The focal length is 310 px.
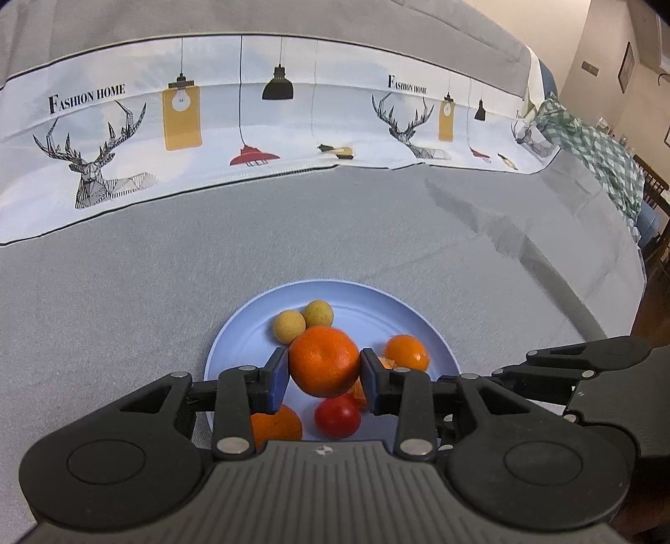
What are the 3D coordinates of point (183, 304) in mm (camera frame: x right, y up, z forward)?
(-131, -21, 262)

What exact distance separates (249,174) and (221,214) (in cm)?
9.7

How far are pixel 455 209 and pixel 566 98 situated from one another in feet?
4.44

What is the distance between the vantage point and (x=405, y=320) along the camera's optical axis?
277 millimetres

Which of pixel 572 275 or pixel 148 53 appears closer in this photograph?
pixel 148 53

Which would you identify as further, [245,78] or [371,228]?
[245,78]

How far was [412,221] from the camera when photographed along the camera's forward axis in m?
0.42

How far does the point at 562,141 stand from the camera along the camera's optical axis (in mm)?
792

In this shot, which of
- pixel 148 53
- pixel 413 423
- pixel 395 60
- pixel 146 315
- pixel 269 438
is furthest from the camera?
pixel 395 60

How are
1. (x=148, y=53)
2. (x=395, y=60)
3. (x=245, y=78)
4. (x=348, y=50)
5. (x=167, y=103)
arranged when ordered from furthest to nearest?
(x=395, y=60) → (x=348, y=50) → (x=245, y=78) → (x=167, y=103) → (x=148, y=53)

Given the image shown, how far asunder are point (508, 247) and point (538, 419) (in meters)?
0.44

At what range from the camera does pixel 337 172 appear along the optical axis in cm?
46.3

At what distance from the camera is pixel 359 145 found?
21.35 inches

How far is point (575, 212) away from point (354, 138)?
68.3cm

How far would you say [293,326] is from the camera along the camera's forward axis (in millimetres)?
243

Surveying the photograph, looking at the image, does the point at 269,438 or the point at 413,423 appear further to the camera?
the point at 269,438

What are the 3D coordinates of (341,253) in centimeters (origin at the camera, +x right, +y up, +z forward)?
(1.5, 3.0, 34.8)

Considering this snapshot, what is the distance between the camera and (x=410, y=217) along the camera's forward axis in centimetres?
42.8

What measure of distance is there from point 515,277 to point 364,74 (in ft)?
1.53

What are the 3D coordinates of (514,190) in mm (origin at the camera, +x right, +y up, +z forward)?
(460, 223, 646)

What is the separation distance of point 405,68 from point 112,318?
2.282 ft

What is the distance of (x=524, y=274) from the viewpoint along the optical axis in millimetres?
404

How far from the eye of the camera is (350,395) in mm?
207
